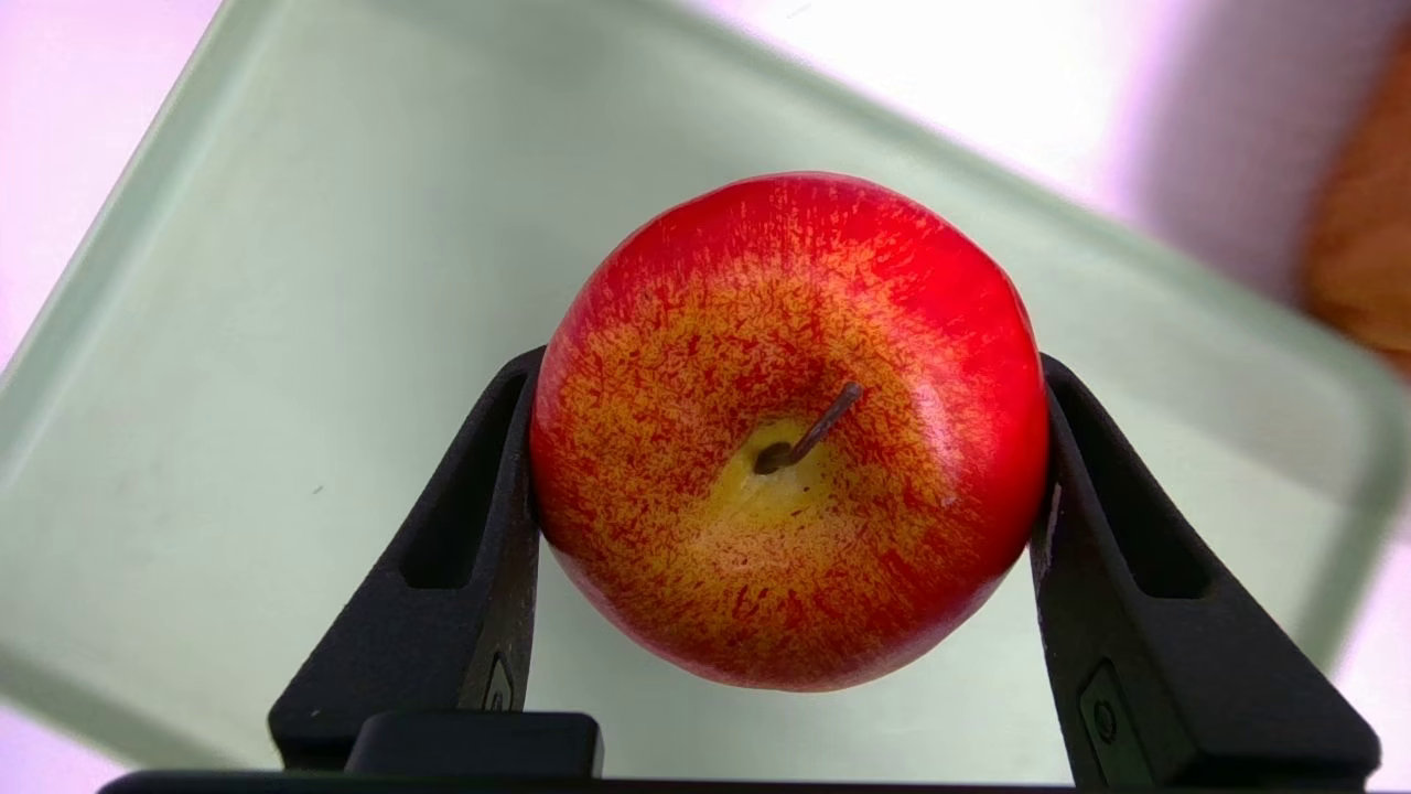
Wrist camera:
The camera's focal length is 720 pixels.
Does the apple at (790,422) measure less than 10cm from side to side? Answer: Yep.
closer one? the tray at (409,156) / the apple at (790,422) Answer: The apple.
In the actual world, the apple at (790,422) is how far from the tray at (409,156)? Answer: About 18.9cm.
